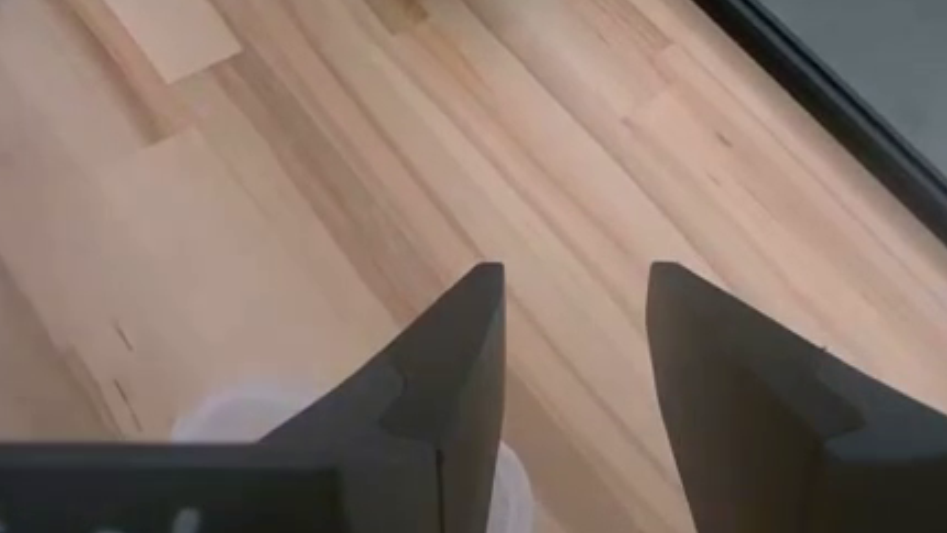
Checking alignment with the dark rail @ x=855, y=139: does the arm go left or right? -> right
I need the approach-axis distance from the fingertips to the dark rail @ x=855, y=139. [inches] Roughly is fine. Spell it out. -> twelve inches
